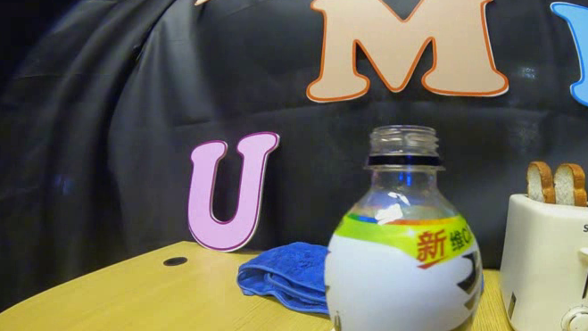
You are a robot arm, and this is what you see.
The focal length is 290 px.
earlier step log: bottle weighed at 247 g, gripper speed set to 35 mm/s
whats closer to the camera the point at (463, 56) or the point at (290, 205)
Answer in a sentence.
That would be the point at (463, 56).
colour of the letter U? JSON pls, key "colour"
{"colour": "pink"}
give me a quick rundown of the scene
A light wooden table stands in front of a black fabric backdrop with large cut-out letters on it or near it. On the table are an uncapped clear bottle with a printed label, a crumpled blue cloth and a whitish toaster with bread slices sticking out of the top.
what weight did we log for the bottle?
247 g
Out of the folded blue towel @ (285, 276) and the white toaster @ (571, 268), which is closer in? Answer in a sentence.
That would be the white toaster.
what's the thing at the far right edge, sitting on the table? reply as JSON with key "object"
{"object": "toaster"}
